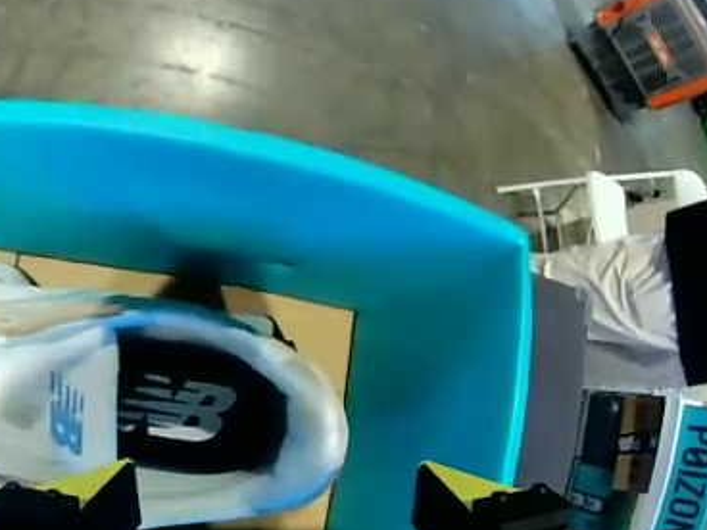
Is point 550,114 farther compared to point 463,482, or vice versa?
point 550,114

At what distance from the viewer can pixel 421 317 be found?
19.8 cm

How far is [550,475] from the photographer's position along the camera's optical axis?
359mm

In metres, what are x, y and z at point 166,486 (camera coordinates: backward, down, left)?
(-0.130, 0.087, 0.072)

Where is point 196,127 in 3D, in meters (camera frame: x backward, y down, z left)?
(-0.098, -0.038, 0.040)

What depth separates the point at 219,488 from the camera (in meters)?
0.13

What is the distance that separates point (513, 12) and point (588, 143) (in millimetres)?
962

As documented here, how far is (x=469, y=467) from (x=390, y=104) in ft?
4.55

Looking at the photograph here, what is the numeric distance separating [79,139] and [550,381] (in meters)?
0.42

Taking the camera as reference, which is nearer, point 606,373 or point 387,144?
point 606,373

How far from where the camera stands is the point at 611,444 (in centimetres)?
95.7

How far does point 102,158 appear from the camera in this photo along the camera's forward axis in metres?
0.10

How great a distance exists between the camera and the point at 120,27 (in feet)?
3.11

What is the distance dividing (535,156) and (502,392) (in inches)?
76.49

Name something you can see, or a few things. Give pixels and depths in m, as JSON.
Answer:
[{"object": "shoe", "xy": [70, 396], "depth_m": 0.101}]

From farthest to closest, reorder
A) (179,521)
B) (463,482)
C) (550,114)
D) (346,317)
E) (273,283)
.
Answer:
(550,114)
(346,317)
(273,283)
(179,521)
(463,482)

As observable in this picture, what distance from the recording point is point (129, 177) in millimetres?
109

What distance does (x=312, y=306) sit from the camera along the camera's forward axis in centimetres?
24.7
